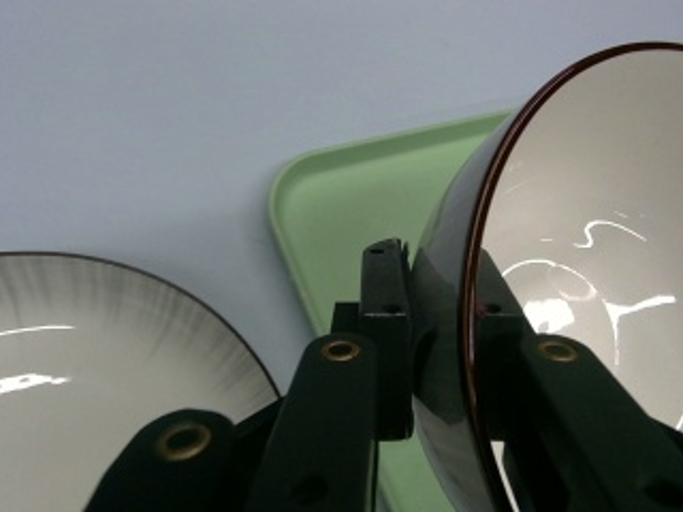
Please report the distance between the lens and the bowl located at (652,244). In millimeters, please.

172 millimeters

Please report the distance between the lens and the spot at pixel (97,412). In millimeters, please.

237 millimeters

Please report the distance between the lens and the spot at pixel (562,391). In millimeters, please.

62 millimeters

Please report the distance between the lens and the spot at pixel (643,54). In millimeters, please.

112 millimeters

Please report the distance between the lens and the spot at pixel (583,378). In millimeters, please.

64 millimeters

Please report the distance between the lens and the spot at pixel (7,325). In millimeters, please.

232 millimeters

